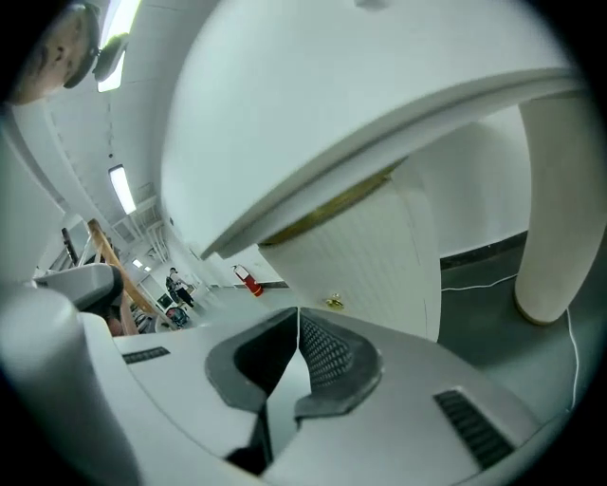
Query: Estimate how far the surface at (204, 160) lies from the surface at (220, 283) in the physical scene. (in metres)
Result: 2.73
Query: How do the surface at (242, 268) and the surface at (204, 160) compare, which is closer to the camera?
Result: surface at (204, 160)
Query: Find the depth of the surface at (220, 283). (in metres)
Result: 2.86
Query: What's the depth of the surface at (179, 221) in this frame, in metres?
Result: 2.00
Query: What distance is the surface at (195, 166) from the camera at, in metres?
Result: 1.01
Query: Please tell me the depth of the surface at (249, 253) as seen from the camera. (in metres)
Result: 1.40
